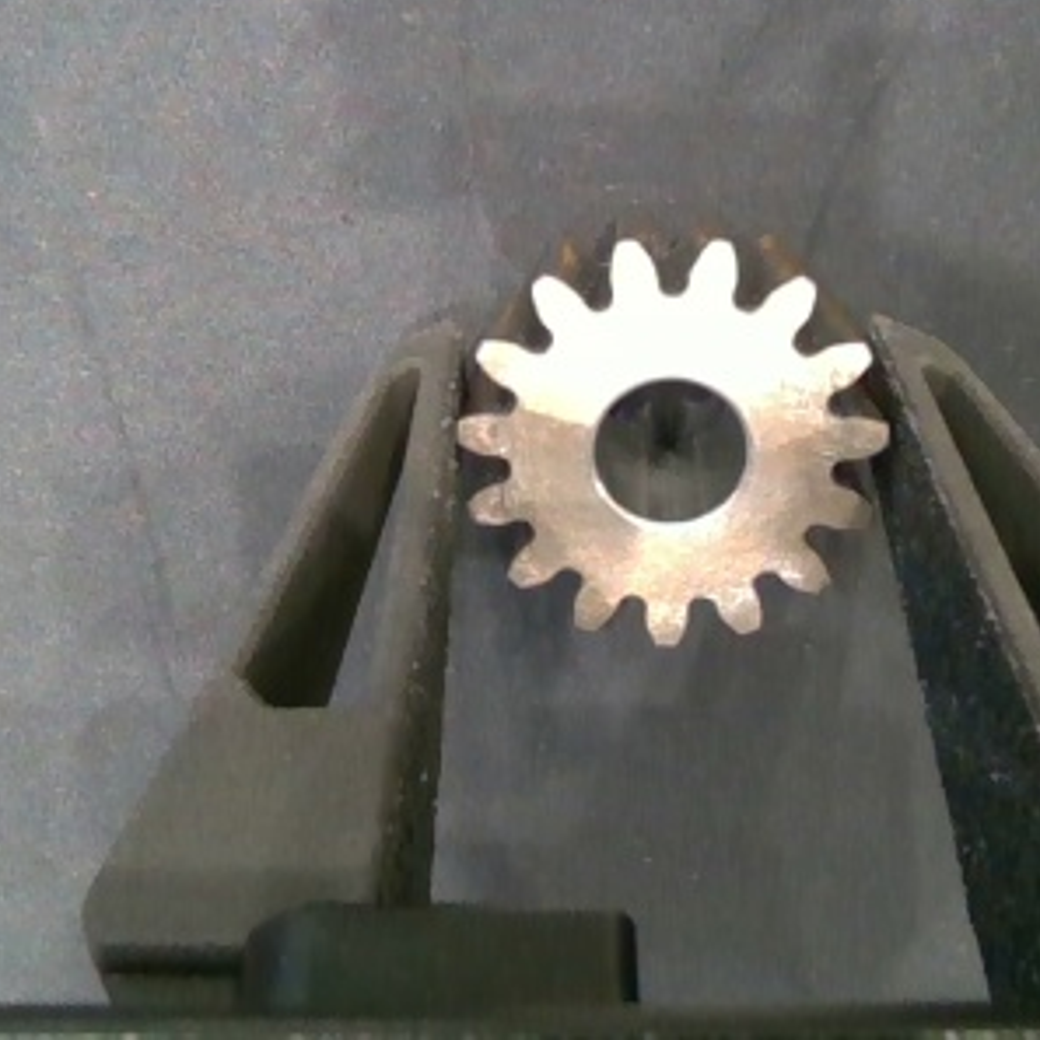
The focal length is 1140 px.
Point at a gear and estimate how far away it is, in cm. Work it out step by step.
Pixel: (684, 337)
Edges: (632, 597), (720, 244)
Span in the image = sqrt((720 - 632)^2 + (597 - 244)^2) = 364 px
Physical span ≈ 3.7 cm
Depth = focal length * physical span / span in the image = 1140 * 3.7 / 364 = 11.6 cm
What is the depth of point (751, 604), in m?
0.116
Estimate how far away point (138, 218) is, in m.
0.132
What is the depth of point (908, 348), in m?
0.112
